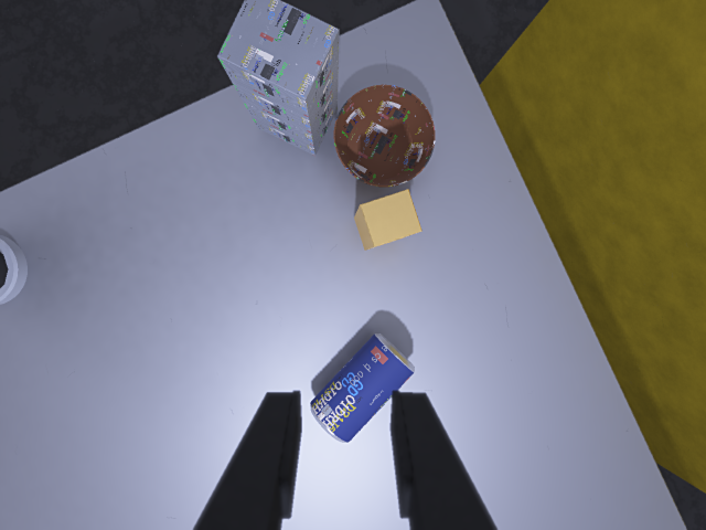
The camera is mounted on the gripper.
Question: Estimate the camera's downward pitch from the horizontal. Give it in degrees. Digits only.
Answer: 88

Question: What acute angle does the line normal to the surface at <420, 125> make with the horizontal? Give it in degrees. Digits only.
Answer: 19

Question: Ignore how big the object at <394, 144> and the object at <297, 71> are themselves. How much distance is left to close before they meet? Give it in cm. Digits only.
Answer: 1

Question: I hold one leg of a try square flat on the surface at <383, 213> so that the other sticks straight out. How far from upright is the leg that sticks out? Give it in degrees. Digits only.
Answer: 0

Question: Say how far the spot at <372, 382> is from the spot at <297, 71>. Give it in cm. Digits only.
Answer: 33

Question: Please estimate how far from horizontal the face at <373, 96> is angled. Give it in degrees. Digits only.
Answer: 74

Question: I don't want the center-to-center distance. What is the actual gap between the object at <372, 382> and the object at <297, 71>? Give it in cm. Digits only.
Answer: 23

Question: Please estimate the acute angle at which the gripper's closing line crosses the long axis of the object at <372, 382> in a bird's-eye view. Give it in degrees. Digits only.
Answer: 47

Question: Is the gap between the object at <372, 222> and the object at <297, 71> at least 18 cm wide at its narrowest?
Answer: no

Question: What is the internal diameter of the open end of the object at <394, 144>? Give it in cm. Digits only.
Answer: 12

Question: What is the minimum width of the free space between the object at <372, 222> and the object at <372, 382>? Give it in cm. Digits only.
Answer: 10

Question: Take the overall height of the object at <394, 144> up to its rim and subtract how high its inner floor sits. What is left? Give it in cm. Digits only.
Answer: 5

